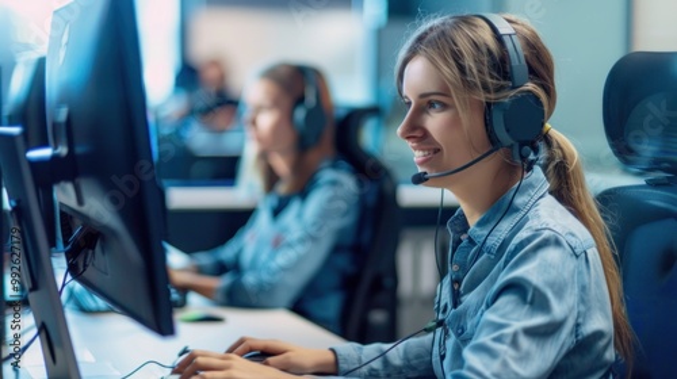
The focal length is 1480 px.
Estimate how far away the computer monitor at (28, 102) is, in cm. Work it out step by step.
Edges: (25, 59), (27, 149)
Physical size: about 15.6 cm
Size in the image = sqrt((27 - 25)^2 + (149 - 59)^2) = 90 px
Depth = focal length * physical size / size in the image = 1480 * 15.6 / 90 = 256.5 cm
